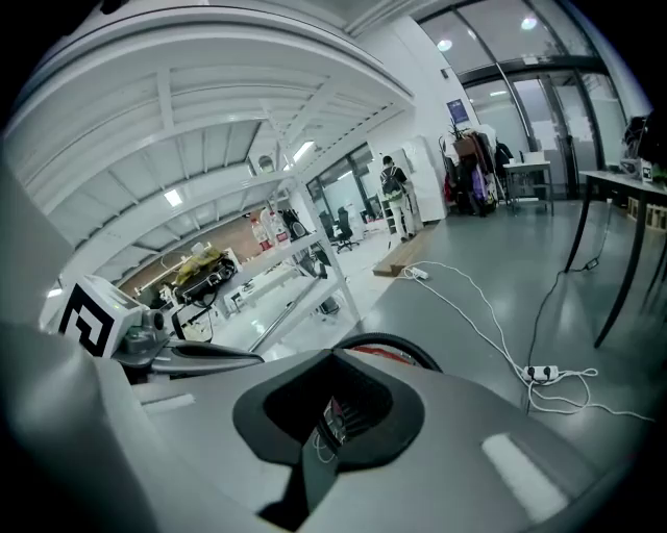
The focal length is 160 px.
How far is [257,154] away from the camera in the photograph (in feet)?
8.513

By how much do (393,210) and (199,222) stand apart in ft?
9.795

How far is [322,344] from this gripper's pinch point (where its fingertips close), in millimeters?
1300

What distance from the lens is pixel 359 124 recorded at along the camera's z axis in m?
2.985

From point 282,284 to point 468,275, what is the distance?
66.14 inches

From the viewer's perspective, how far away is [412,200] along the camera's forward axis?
2.907m

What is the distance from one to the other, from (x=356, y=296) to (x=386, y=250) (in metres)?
1.470

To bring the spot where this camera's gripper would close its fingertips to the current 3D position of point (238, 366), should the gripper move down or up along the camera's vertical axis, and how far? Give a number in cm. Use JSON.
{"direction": "down", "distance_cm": 3.5}

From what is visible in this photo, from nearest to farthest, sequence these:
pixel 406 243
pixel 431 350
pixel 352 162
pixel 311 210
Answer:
pixel 431 350, pixel 311 210, pixel 406 243, pixel 352 162

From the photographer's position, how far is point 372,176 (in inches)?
130.27

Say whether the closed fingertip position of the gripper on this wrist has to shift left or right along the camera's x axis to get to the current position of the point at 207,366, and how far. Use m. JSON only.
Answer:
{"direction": "left", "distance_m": 0.098}

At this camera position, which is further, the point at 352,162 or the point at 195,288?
the point at 352,162

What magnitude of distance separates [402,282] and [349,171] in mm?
4489

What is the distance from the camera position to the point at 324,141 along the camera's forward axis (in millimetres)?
3333

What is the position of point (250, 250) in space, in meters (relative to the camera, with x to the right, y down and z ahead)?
(-3.164, -0.729, 5.527)

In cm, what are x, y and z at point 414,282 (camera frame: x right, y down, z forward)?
(72.6, 11.9, 132.4)

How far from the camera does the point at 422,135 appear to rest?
224.6 cm

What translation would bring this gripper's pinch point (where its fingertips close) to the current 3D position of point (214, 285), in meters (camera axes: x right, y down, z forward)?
(-0.519, 0.018, 0.483)

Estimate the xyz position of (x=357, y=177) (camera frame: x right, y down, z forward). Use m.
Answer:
(0.736, -2.824, 4.367)

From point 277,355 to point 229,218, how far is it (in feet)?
4.238

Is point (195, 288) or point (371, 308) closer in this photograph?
point (195, 288)

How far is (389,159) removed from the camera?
2.496m

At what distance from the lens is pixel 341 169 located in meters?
4.656

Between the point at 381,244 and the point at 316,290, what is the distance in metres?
2.852

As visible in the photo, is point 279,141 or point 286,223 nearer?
point 279,141

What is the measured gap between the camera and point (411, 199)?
2.910 m

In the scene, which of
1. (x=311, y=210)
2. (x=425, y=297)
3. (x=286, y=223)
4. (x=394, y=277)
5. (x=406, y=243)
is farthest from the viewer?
(x=406, y=243)
